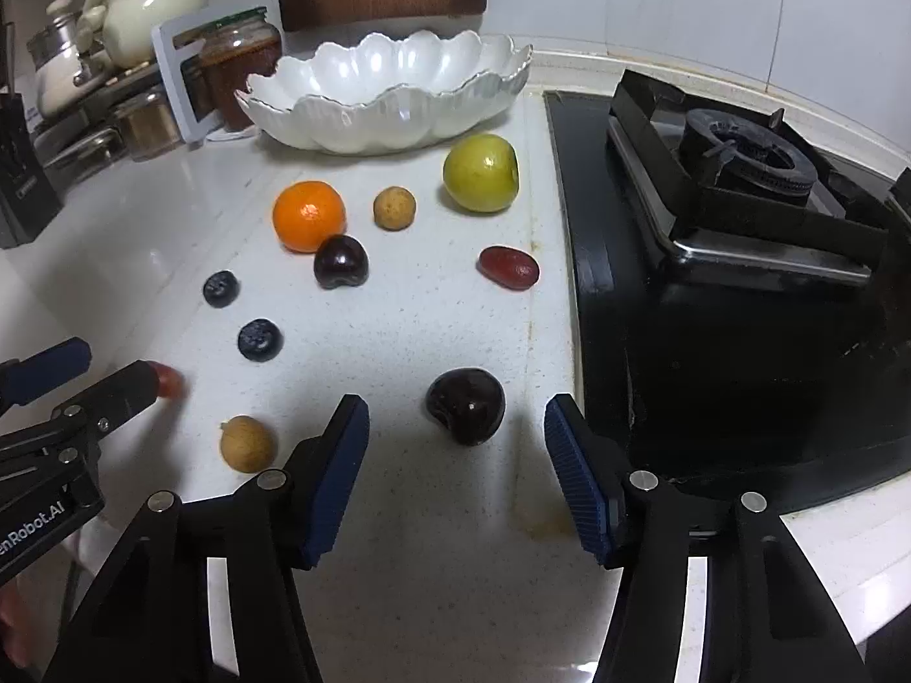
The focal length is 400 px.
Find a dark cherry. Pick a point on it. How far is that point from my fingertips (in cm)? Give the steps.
Where the fingertips would meet: at (459, 404), depth ≈ 12.9 cm
Dark cherry: at (465, 406), depth ≈ 13.7 cm
Ahead = object depth − fingertip depth = 13.7 − 12.9 = 0.8 cm
Right of the fingertips ≈ 0.2 cm
Down from the fingertips ≈ 0.3 cm
Total distance = √(ahead² + right² + down²) = √(0.8² + 0.2² + 0.3²) = 0.9 cm
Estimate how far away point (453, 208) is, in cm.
25.5
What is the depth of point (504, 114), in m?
0.371
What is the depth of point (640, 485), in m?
0.070
